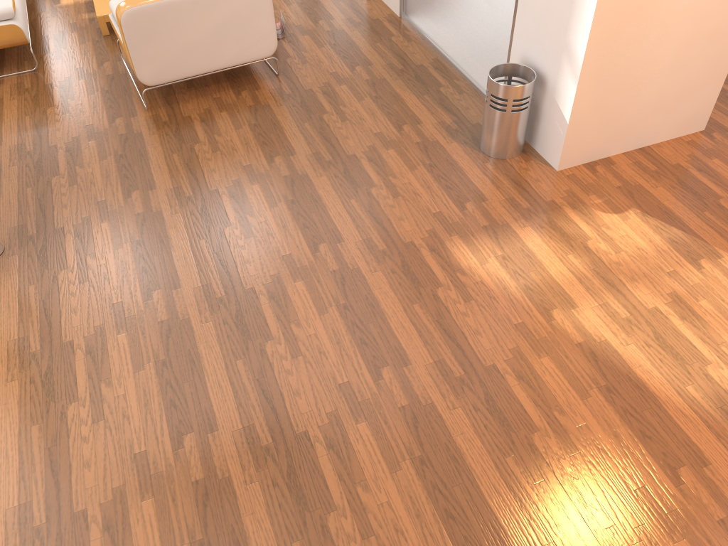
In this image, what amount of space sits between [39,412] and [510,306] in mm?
1976

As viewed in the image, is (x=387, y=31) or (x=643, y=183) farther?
(x=387, y=31)

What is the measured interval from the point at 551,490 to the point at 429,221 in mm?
1462

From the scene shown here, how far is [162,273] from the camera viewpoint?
2977 mm

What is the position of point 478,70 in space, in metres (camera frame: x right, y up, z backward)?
(0.72, 1.28, -3.98)

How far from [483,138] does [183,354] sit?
200cm

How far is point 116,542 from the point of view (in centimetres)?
210

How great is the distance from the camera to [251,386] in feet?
8.26

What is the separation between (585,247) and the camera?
3.02 metres

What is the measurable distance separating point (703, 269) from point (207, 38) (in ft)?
9.94

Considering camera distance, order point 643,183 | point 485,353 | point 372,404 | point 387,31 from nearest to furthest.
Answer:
point 372,404
point 485,353
point 643,183
point 387,31

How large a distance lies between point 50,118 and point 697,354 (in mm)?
3846

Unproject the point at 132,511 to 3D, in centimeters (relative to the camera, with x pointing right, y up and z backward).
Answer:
(-80, -82, -217)

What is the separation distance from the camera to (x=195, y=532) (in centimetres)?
211

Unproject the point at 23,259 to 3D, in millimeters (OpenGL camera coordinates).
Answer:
(-1656, 64, -3069)

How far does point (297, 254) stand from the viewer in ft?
9.98

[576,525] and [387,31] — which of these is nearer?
[576,525]

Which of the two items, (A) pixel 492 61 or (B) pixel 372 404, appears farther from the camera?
(A) pixel 492 61

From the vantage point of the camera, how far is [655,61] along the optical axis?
3165mm

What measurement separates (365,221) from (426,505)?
1.50 m

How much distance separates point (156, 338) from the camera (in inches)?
106

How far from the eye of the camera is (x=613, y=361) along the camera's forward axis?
2551 millimetres

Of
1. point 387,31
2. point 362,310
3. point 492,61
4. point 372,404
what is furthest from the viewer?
point 387,31
